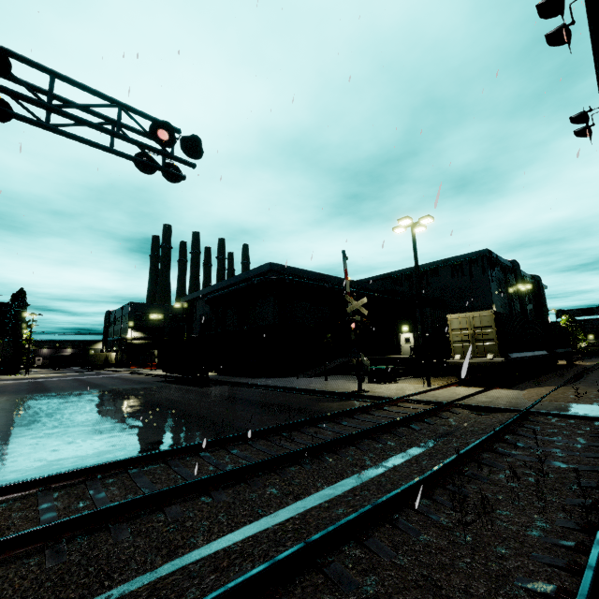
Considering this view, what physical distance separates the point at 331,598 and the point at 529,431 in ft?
25.8

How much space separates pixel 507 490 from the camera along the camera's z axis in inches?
190

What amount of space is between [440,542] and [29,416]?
1654cm

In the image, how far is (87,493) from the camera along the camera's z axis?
16.9ft

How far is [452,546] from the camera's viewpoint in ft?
11.5

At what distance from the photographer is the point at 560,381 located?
17.5 metres

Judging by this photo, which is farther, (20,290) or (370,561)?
(20,290)

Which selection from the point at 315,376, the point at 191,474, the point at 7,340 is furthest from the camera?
the point at 7,340

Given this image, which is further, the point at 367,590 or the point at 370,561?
the point at 370,561

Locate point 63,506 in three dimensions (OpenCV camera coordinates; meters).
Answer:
(-3.73, 3.27, 4.73)

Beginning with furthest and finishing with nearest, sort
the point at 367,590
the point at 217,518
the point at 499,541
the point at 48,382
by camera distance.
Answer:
the point at 48,382 → the point at 217,518 → the point at 499,541 → the point at 367,590

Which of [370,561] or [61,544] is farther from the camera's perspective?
[61,544]

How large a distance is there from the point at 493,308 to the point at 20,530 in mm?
47892

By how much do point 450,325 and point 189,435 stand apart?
1574 cm

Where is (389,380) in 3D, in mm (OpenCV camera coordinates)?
(5786, 5187, 19188)

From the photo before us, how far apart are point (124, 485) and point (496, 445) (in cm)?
800

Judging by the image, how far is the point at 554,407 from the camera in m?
10.3

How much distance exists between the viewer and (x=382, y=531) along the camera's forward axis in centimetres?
382

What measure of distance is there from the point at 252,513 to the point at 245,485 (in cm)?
81

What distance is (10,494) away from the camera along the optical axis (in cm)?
492

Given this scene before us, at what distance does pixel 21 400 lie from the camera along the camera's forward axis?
18797mm

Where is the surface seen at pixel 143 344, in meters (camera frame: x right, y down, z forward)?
(-36.36, 10.59, 69.88)

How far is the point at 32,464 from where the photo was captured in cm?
699
